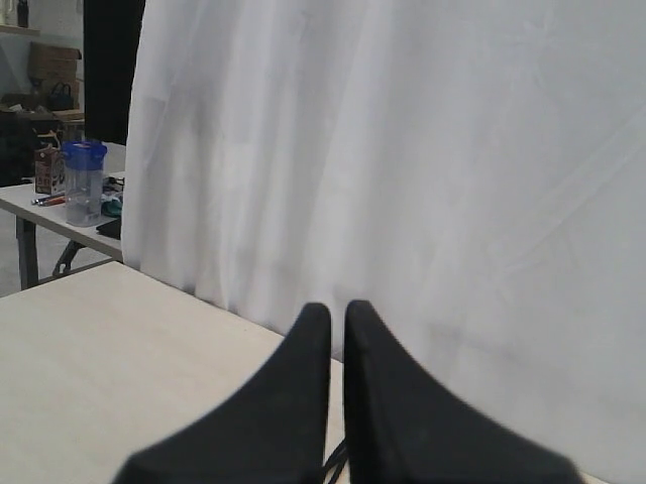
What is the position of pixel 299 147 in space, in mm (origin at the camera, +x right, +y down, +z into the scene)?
(-34, -111, 742)

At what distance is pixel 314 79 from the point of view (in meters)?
0.70

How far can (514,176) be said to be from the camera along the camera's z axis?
59.9cm

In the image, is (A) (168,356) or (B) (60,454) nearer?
(B) (60,454)

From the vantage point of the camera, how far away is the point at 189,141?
2.809 ft

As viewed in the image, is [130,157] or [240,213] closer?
[240,213]

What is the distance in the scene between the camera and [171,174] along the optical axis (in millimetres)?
898

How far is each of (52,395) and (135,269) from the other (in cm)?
40.6

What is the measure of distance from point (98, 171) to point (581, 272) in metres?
1.06

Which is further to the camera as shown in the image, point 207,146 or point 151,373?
point 207,146

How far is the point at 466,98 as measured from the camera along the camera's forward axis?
0.60m

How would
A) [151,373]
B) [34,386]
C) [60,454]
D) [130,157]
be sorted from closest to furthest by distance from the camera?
[60,454], [34,386], [151,373], [130,157]

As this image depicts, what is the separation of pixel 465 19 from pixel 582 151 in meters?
0.20

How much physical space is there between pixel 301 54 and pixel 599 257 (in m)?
0.46

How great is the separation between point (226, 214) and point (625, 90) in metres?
0.59

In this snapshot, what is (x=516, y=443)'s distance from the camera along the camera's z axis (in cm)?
6.1

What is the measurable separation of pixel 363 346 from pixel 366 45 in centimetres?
61.5

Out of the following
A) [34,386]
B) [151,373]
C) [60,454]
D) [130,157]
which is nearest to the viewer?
[60,454]

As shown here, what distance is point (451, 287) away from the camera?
0.67 metres

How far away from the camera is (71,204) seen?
1211 millimetres

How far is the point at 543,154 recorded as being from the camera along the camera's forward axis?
57.7 cm

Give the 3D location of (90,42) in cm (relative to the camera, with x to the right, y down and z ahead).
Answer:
(-53.5, -41.4, 116.2)

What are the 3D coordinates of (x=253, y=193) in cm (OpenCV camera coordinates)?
(-11.1, -4.7, 80.8)
